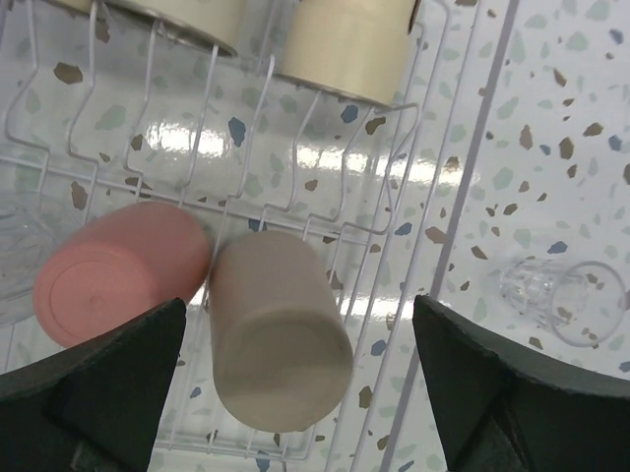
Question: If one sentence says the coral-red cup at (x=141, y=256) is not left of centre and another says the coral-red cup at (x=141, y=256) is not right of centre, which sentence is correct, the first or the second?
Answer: the second

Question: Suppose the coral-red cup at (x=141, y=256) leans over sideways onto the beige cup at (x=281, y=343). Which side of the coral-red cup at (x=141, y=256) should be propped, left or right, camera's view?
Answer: right

